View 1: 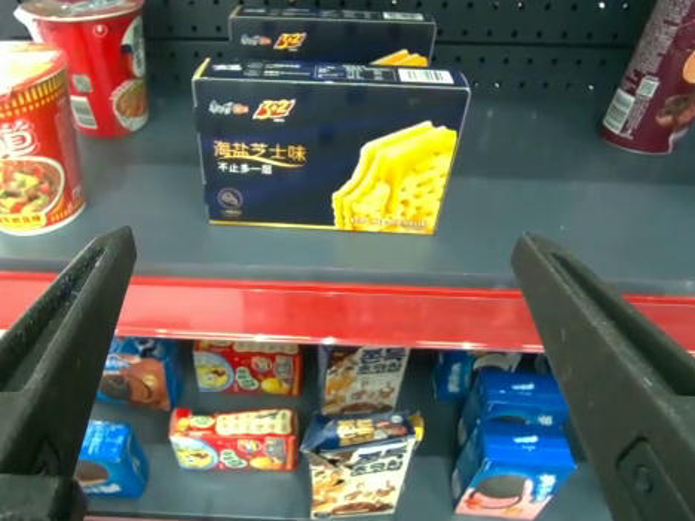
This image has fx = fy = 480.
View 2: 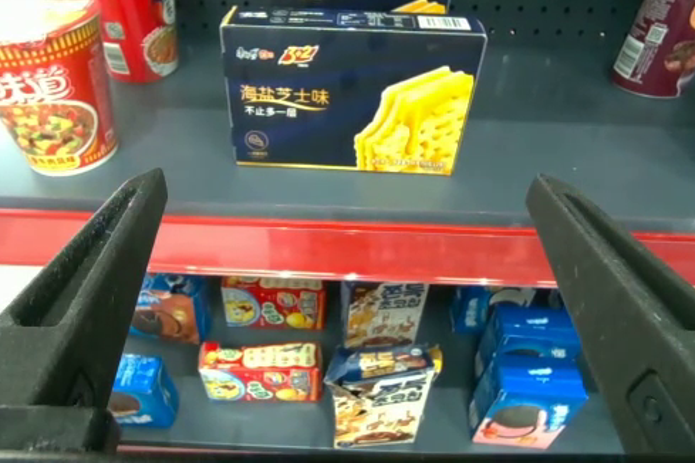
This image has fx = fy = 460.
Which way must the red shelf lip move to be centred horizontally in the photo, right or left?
right
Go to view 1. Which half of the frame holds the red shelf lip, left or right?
left
